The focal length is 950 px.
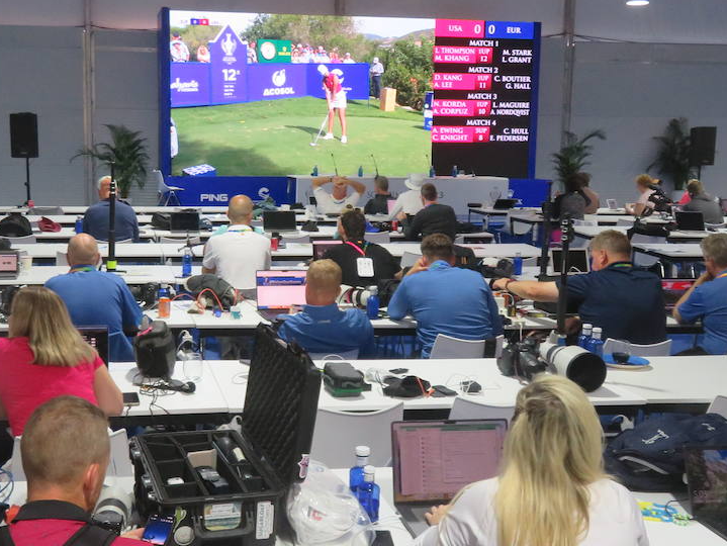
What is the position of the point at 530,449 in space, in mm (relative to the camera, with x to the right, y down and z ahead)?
(407, 435, 2376)

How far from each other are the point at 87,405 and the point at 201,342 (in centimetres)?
335

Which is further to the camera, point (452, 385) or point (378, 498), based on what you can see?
point (452, 385)

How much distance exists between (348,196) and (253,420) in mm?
10111

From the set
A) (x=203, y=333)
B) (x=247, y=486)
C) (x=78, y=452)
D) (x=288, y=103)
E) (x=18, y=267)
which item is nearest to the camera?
(x=78, y=452)

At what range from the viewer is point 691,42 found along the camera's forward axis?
17.6 metres

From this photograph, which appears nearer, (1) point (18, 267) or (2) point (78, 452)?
(2) point (78, 452)

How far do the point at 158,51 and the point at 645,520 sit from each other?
13.5 metres

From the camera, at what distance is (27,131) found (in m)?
13.7

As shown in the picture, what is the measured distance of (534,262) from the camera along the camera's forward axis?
8.87 metres

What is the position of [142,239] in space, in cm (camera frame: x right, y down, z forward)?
(-231, -35, 981)

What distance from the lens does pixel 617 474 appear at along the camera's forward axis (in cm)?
341

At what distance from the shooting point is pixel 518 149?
635 inches

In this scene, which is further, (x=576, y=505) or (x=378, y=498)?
(x=378, y=498)

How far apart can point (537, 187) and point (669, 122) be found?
128 inches

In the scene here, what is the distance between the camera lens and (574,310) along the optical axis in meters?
5.62

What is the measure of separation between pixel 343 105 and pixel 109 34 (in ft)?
12.8

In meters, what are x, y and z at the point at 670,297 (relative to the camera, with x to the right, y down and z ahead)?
(2.23, 0.18, 7.15)

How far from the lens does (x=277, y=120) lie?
15432 mm

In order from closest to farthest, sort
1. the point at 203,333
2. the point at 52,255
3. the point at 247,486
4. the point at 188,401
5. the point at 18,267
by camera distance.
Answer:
the point at 247,486
the point at 188,401
the point at 203,333
the point at 18,267
the point at 52,255

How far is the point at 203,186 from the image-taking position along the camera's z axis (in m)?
15.1

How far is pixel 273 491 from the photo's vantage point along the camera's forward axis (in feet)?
8.65

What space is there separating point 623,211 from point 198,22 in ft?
23.2
